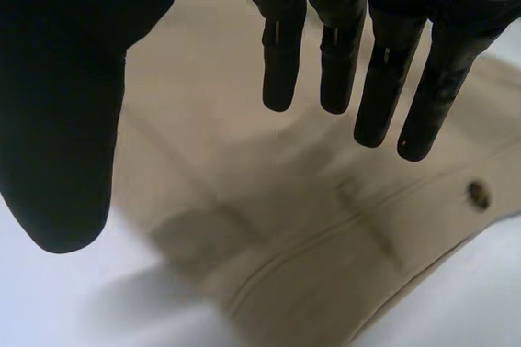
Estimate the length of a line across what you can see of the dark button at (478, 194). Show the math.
Actual size ~ 1.9 cm
Edge pixels: (468, 183), (489, 205)
Size in the image = sqrt((489 - 468)**2 + (205 - 183)**2) = 30 px
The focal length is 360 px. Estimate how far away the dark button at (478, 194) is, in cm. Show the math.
Distance = focal length * actual size / size in the image = 360 * 1.9 / 30 = 22.8 cm
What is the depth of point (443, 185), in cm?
23.2
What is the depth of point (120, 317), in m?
0.152
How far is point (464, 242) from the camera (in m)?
0.208
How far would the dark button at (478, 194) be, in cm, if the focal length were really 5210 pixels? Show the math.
Distance = focal length * actual size / size in the image = 5210 * 1.9 / 30 = 330.0 cm
